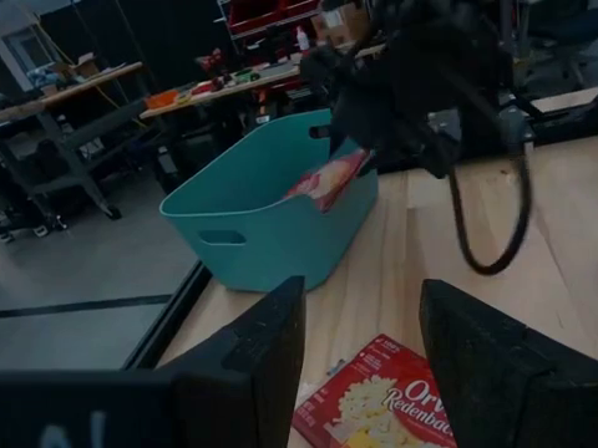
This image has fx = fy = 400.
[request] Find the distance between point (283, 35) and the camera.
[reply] approx. 305.7 centimetres
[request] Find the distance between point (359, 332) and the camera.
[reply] approx. 35.8 centimetres
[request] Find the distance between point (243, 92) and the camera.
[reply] approx. 280.8 centimetres
